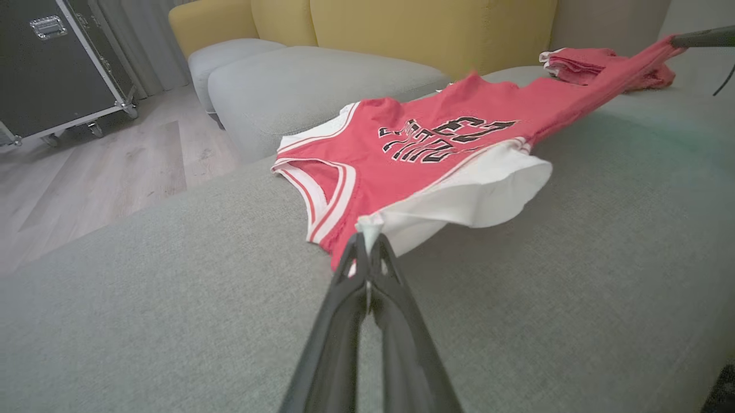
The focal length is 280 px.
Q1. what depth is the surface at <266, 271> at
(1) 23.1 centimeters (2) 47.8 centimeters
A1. (1)

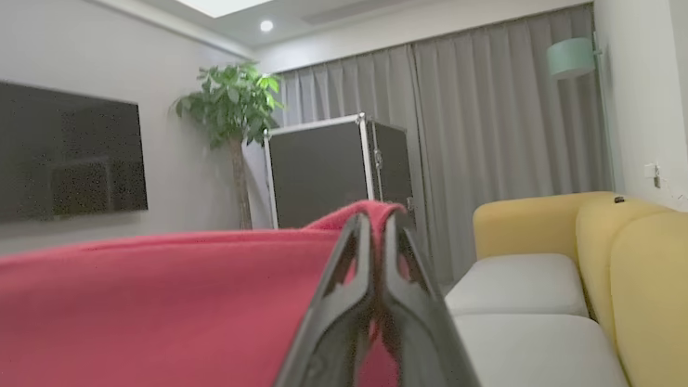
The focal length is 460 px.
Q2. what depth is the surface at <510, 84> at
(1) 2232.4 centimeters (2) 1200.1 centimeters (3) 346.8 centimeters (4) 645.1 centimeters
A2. (3)

